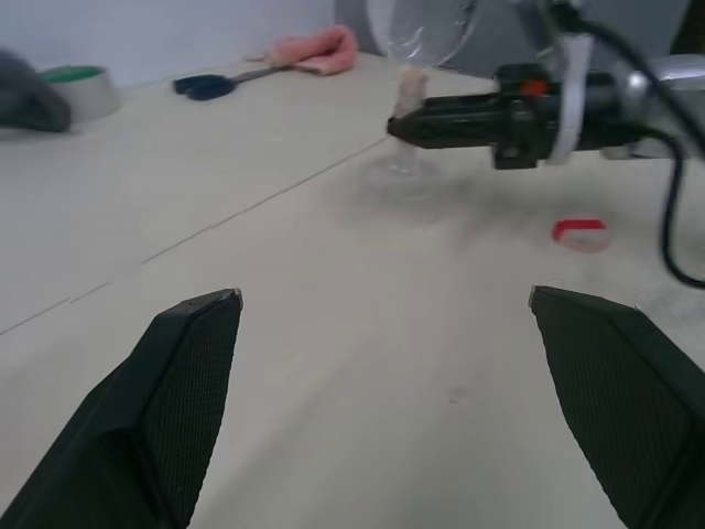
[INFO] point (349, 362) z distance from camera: 22.9 cm
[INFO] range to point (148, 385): 6.2 cm
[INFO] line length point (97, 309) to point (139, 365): 23.0 cm
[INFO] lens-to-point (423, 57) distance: 28.7 cm
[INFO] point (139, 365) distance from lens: 6.5 cm
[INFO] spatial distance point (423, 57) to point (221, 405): 27.1 cm
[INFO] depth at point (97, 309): 26.0 cm
